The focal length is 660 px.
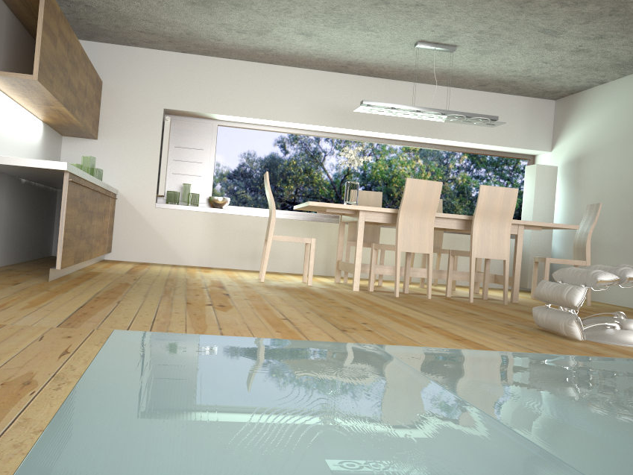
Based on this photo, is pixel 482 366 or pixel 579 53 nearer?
pixel 482 366

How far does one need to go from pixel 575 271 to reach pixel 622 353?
0.67 metres

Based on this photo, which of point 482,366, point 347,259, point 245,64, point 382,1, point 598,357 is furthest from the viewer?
point 245,64

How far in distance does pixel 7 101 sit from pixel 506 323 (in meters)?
4.04

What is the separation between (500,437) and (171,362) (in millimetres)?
1069

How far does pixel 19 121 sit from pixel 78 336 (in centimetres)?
364

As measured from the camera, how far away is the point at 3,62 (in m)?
4.86

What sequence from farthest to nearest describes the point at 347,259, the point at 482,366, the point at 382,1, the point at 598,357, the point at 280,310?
the point at 347,259, the point at 382,1, the point at 280,310, the point at 598,357, the point at 482,366

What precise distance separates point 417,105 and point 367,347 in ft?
19.1

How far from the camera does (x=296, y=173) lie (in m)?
8.30

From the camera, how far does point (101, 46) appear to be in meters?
7.40

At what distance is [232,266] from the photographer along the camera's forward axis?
773 cm

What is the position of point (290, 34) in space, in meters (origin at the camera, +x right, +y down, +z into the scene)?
(-0.26, -2.03, 6.58)

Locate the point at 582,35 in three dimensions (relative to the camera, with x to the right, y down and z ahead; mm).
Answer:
(2383, -1811, 5950)

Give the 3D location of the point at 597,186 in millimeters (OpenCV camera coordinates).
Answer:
(3157, -571, 7498)

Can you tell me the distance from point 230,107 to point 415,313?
422cm

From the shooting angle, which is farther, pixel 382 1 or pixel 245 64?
pixel 245 64

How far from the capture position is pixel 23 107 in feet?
18.2

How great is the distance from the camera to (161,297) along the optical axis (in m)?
4.03

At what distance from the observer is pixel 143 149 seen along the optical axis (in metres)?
7.51

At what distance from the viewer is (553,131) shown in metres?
8.49

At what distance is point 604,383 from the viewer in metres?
2.45

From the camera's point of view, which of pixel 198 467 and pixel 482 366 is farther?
pixel 482 366
